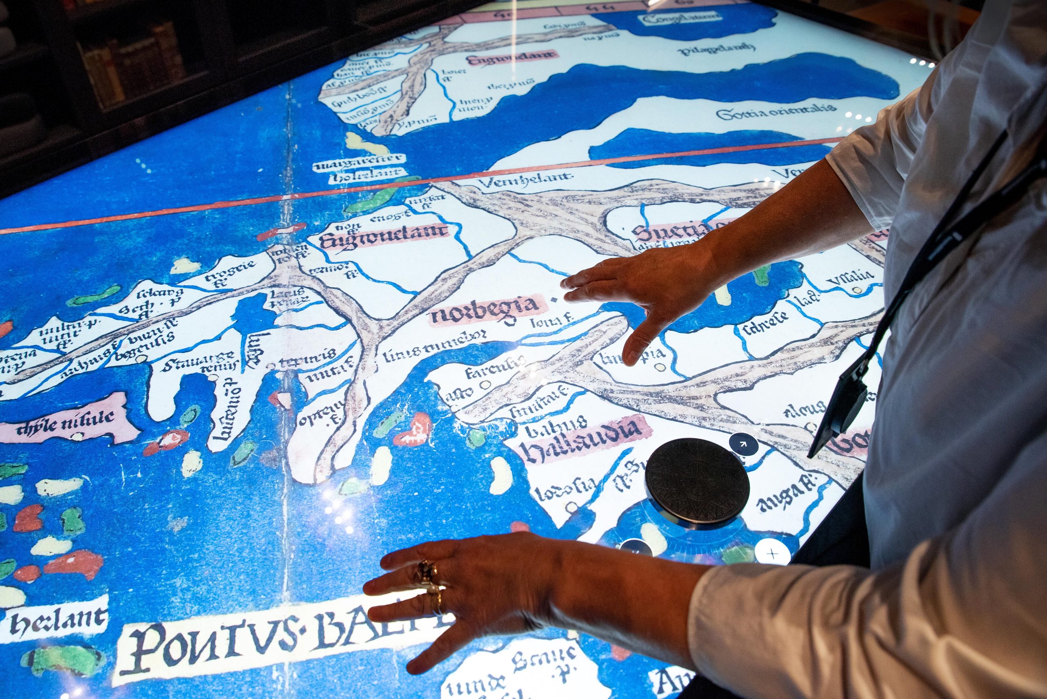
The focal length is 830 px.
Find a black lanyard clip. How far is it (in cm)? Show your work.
Position in the image: (843, 404)
Endpoints: (812, 457), (867, 356)
Apparent size = √((867 - 812)² + (457 - 356)²) = 115 px
Real size ≈ 9.1 cm
Distance from the camera = focal length × real size / apparent size = 830 × 9.1 / 115 = 65.7 cm
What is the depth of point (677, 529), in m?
0.87
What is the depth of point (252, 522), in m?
0.87
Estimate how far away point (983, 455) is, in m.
0.44
